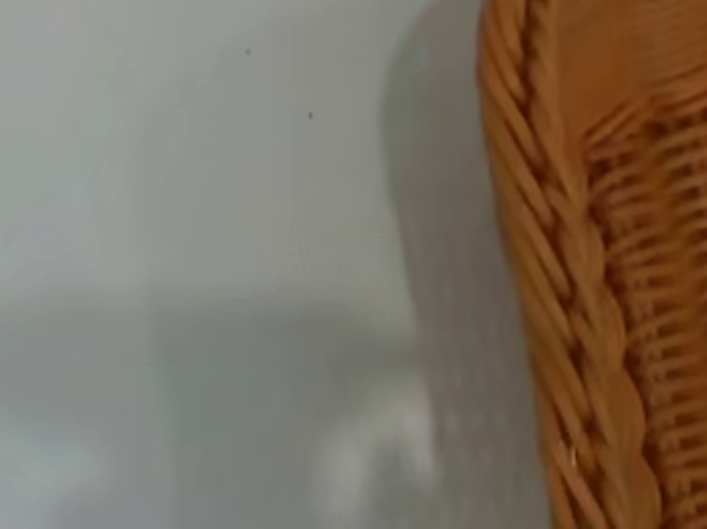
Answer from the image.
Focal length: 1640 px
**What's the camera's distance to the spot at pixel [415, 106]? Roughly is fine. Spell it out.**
forty-one centimetres

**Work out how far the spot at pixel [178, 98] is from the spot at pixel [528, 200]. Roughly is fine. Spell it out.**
twelve centimetres

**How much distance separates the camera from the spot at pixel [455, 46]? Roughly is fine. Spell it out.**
forty-two centimetres

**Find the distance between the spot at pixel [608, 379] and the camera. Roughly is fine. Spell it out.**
thirty-two centimetres

